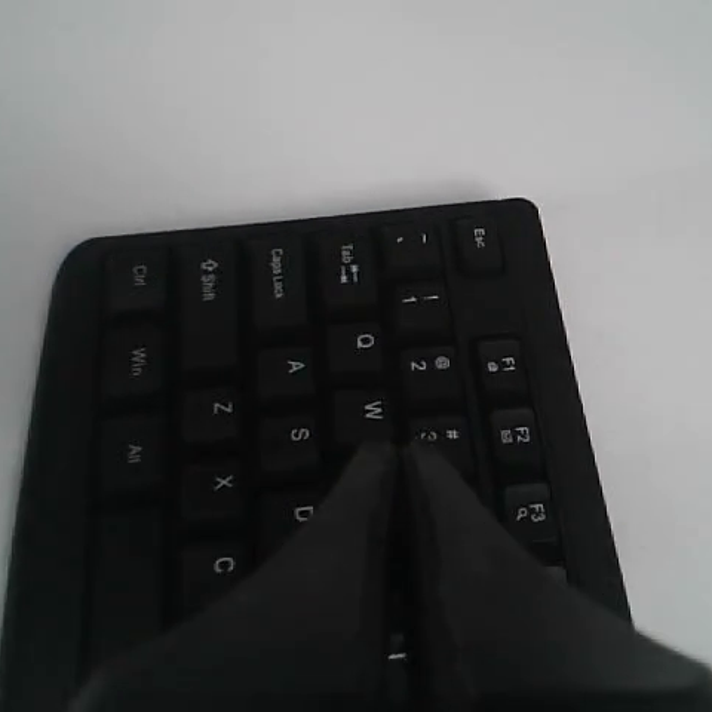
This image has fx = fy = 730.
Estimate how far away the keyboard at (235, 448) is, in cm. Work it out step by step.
Real size ≈ 14.2 cm
Edge pixels: (22, 483), (577, 393)
Size in the image = √((577 - 22)² + (483 - 393)²) = 562 px
Distance = focal length × real size / size in the image = 730 × 14.2 / 562 = 18.4 cm
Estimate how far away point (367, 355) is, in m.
0.19
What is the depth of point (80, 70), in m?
0.25
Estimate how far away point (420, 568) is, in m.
0.08
